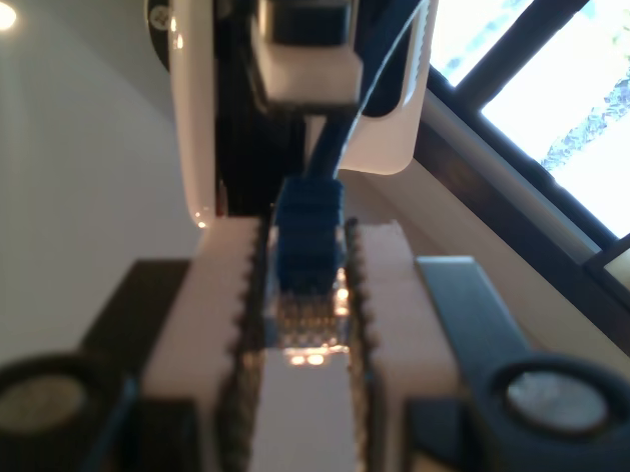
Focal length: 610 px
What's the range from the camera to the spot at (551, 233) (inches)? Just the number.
85.7
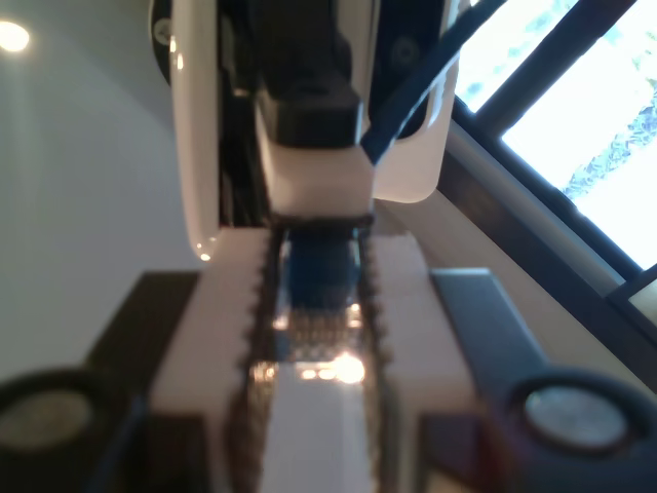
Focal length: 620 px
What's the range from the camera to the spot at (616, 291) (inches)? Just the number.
85.9
